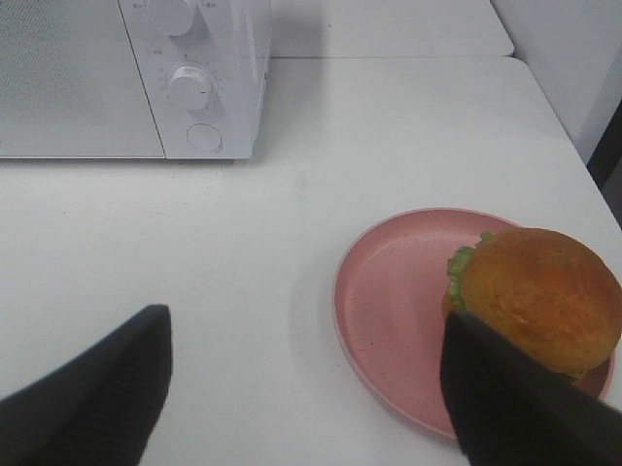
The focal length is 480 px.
1. How far away from the viewer does the burger at (x=540, y=295) sit? No need to be exact.
Looks like 28 centimetres.
2. How far is the round pink plate at (x=390, y=312) from where the picture was taken? No need to be exact.
The round pink plate at (x=390, y=312) sits about 40 centimetres away.
3. Check the photo: how much farther is the surface at (x=540, y=197) than the surface at (x=16, y=30)? No need to be exact.
It's 8 centimetres deeper.
